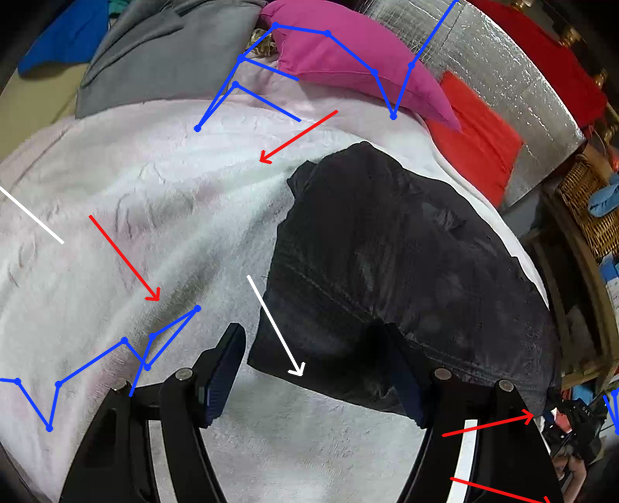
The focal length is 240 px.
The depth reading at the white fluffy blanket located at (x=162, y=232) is 14.3 cm.
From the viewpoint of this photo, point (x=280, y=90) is 34.3 cm away.
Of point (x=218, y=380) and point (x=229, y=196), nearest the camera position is point (x=218, y=380).
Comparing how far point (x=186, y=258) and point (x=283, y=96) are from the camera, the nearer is point (x=186, y=258).
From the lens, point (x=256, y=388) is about 12.5 cm away.
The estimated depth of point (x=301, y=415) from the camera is 12.6 cm.
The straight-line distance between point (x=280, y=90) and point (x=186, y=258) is 37.2 cm.
